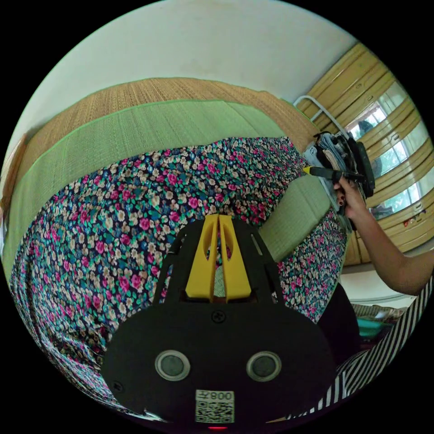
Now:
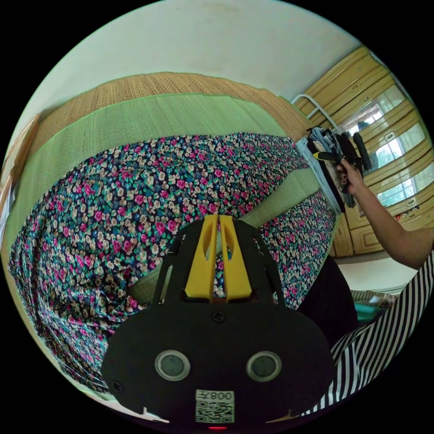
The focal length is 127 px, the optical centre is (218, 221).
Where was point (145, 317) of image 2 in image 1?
on the gripper
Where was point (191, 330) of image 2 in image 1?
on the gripper
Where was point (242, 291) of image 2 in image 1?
on the gripper
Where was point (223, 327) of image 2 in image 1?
on the gripper
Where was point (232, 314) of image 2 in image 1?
on the gripper
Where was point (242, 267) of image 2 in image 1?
on the gripper
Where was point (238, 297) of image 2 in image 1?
on the gripper
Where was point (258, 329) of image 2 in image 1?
on the gripper
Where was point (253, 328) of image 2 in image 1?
on the gripper
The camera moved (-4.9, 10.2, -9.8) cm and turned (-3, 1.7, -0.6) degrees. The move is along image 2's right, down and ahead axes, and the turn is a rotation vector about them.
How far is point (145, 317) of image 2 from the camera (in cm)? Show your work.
Match in image 1: it moves with the camera, so can't triangulate
Depth by eye ~ 4.3 cm
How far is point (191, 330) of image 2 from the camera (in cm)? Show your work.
Match in image 1: it moves with the camera, so can't triangulate
Depth by eye ~ 4.1 cm
